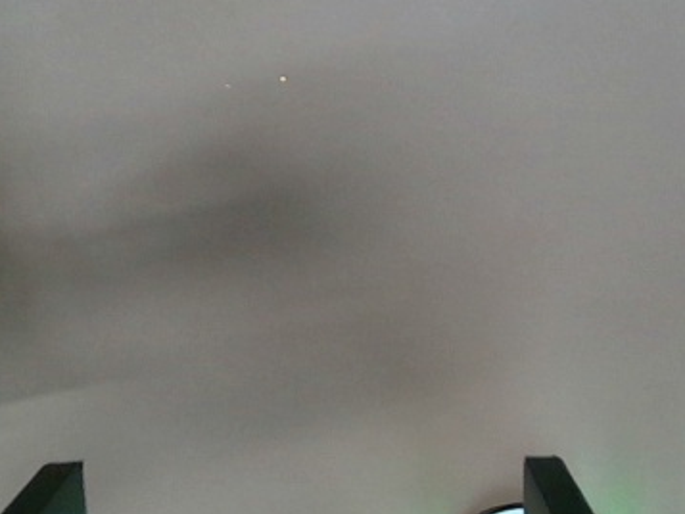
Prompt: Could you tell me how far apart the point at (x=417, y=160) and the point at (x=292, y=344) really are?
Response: around 204 millimetres

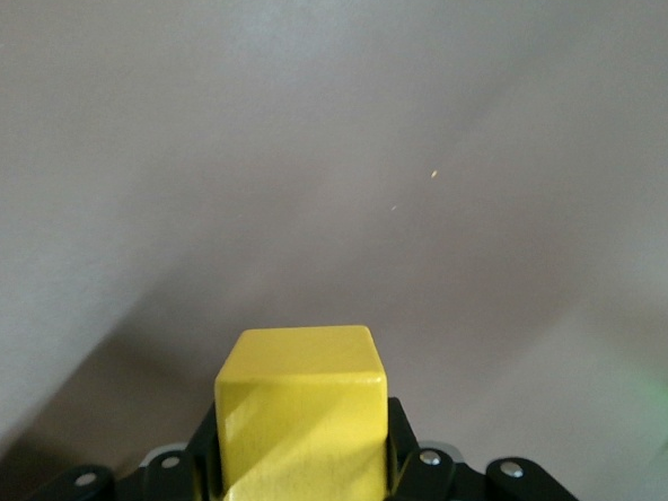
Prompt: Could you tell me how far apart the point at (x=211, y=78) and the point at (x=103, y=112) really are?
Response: around 83 millimetres

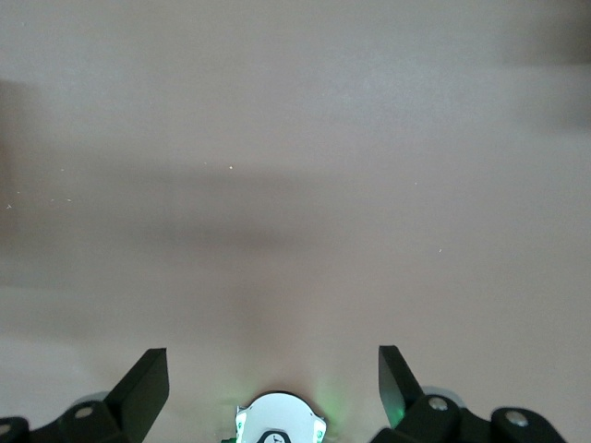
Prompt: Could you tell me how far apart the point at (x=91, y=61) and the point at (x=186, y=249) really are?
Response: around 353 millimetres

